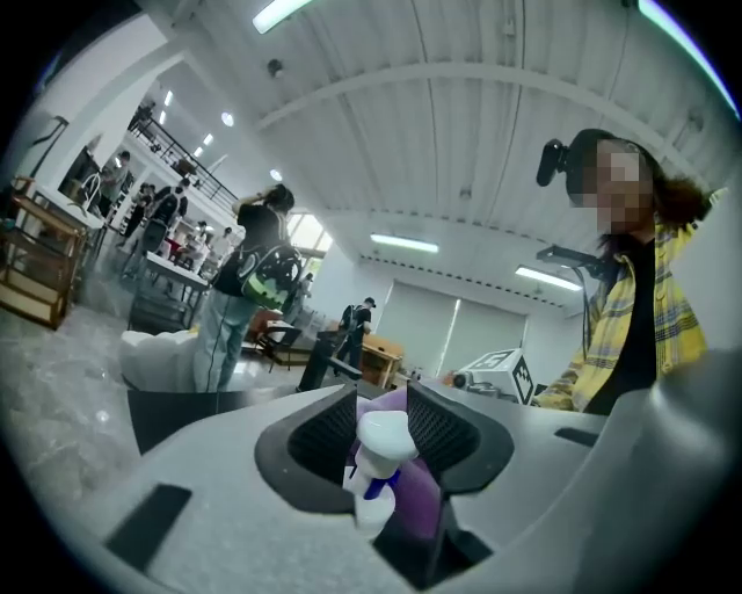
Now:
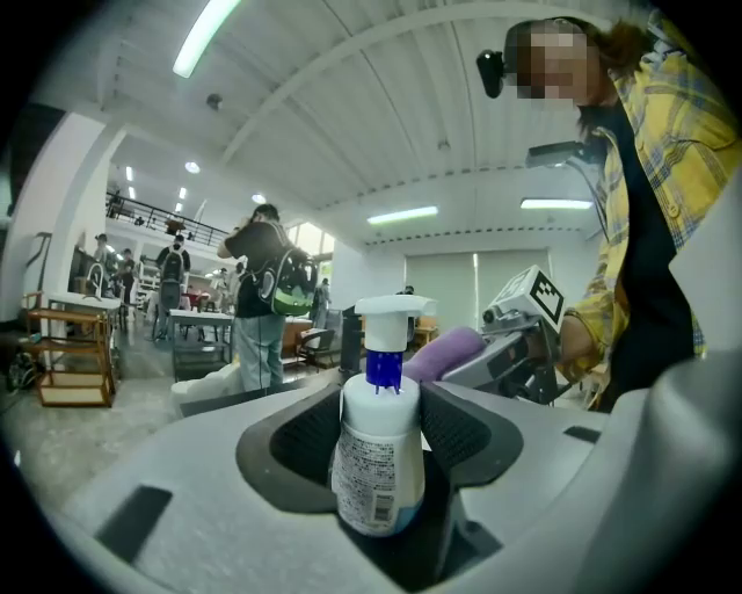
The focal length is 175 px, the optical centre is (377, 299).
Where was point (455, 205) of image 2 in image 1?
[455, 250]
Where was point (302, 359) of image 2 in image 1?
[260, 347]
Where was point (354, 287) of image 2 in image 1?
[335, 292]
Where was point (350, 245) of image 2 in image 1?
[346, 252]
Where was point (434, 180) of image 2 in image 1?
[445, 221]
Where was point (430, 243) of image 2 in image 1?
[421, 276]
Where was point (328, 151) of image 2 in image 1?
[359, 158]
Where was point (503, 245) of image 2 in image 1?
[487, 300]
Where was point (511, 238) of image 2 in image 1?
[496, 296]
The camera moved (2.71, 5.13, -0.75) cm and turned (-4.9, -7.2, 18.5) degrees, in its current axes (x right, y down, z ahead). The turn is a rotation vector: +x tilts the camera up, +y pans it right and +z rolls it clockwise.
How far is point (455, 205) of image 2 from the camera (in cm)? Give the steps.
Same point in image 1: (455, 250)
Lens distortion: too large to triangulate
Depth by eye: about 277.8 cm
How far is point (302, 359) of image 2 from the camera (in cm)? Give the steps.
Same point in image 1: (260, 347)
Lens distortion: too large to triangulate
Depth by eye: about 258.0 cm
